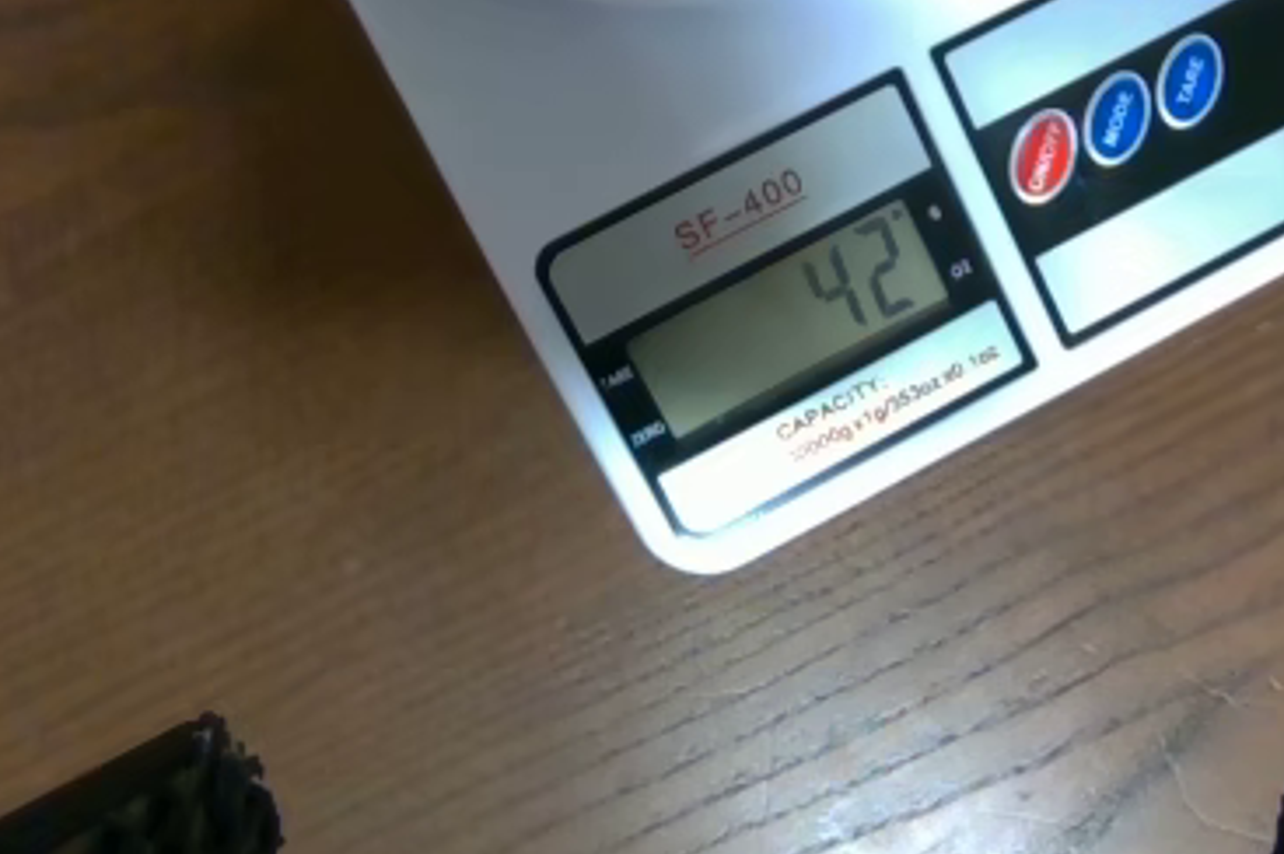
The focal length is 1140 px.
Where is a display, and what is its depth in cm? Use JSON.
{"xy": [855, 285], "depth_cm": 19.1}
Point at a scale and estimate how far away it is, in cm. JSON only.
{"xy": [862, 180], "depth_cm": 18.9}
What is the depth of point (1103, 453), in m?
0.213
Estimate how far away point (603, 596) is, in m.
0.205
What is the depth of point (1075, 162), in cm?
19.4
